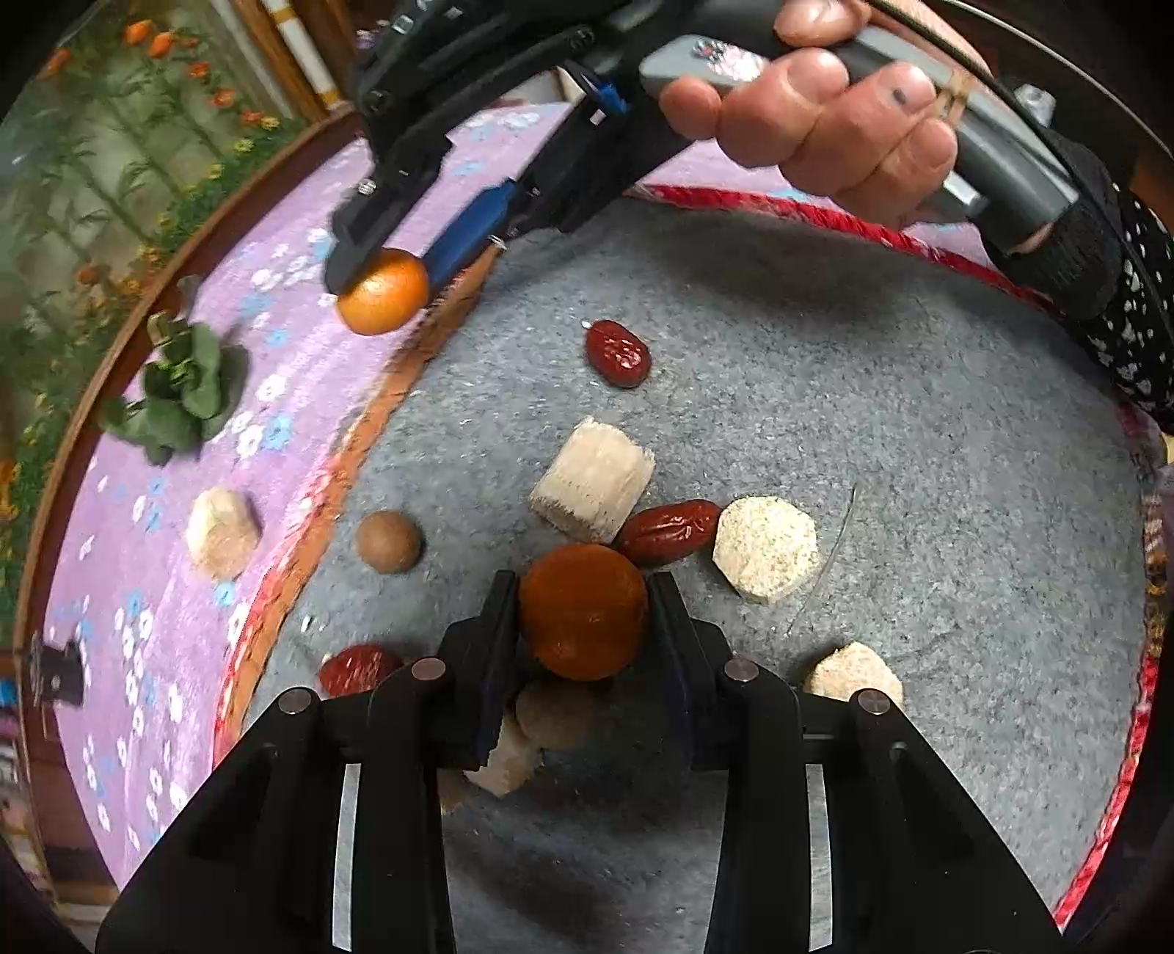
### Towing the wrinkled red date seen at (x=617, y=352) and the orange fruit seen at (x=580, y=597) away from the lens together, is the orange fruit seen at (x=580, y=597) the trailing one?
yes

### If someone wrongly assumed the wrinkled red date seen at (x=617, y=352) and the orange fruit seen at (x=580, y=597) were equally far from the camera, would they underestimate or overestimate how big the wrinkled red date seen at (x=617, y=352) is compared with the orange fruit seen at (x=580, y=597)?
underestimate

